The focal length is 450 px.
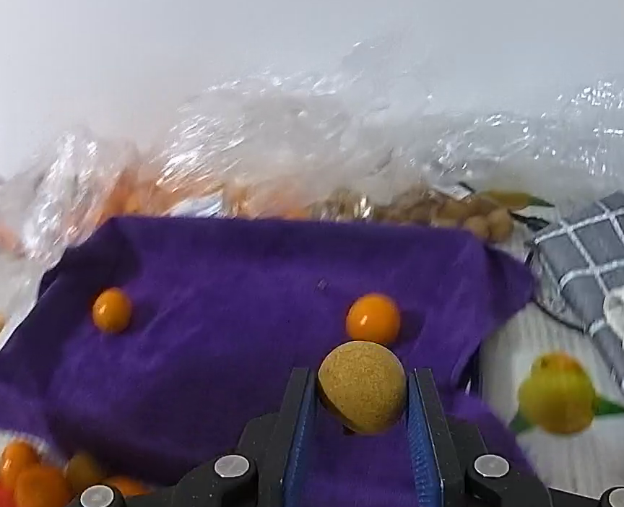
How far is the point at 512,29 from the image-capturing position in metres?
0.336

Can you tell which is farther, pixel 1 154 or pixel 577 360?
pixel 1 154

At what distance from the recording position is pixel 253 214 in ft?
1.222

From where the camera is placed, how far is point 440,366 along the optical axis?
0.237 m

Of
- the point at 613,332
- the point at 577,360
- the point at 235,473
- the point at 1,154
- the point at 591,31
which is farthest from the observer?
the point at 1,154

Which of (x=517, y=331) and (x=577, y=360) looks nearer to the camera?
(x=577, y=360)

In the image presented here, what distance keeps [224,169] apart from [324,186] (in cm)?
9.6

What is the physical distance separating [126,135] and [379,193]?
0.327 meters

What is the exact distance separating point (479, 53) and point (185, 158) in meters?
0.285

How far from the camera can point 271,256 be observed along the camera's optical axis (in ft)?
1.177

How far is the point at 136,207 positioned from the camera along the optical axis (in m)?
0.406

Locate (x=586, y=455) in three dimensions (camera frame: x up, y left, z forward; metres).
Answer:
(-0.112, -0.149, 0.194)

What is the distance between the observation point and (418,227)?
323 millimetres

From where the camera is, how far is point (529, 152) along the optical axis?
0.278m

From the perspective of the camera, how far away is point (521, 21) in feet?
1.080

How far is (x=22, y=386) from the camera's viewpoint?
26.7 cm

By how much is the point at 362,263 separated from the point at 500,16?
0.256 meters

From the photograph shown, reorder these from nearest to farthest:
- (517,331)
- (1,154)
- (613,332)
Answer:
(613,332)
(517,331)
(1,154)

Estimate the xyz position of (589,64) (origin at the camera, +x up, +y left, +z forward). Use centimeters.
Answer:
(18.2, -25.4, 33.0)

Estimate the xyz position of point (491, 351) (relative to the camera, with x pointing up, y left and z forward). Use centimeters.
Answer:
(-6.3, -11.5, 26.6)

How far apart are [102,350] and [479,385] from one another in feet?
0.873

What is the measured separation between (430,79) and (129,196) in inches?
11.84

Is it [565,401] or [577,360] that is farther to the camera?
[577,360]
